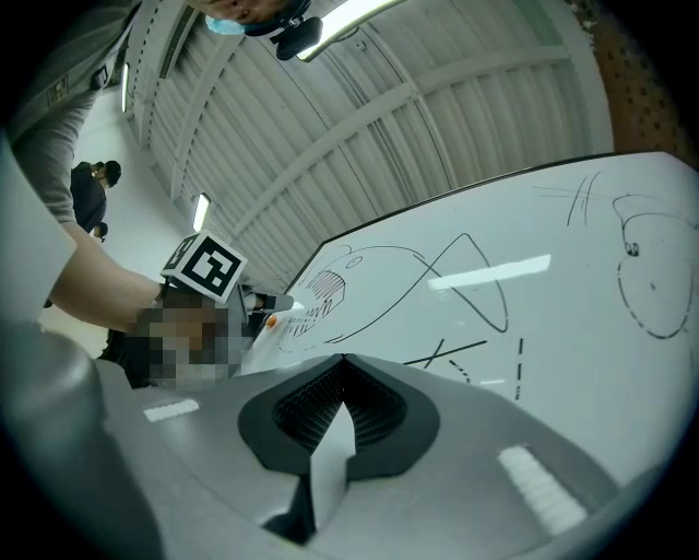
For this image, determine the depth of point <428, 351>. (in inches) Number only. 4.9
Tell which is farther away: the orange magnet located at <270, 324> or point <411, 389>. orange magnet located at <270, 324>
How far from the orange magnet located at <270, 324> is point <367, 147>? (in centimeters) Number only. 154.3
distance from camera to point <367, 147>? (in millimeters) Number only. 1224
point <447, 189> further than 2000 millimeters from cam No
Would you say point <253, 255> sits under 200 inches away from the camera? Yes
